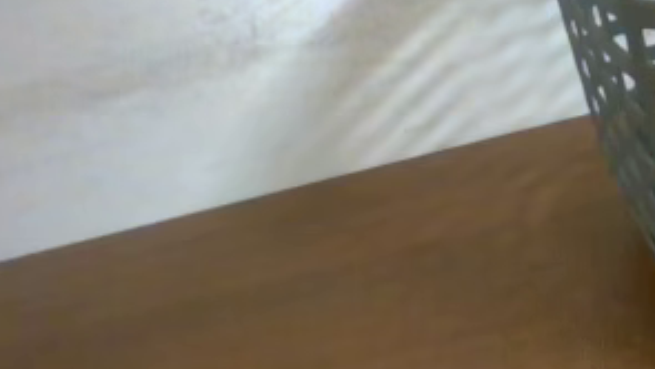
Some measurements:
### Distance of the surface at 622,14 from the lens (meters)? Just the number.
0.230

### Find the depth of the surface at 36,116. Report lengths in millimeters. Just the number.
667

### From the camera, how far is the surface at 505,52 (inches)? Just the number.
23.0

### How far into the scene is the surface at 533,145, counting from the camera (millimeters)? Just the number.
577

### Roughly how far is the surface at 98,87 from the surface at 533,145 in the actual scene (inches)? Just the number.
14.2

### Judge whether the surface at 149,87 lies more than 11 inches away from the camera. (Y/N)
Y

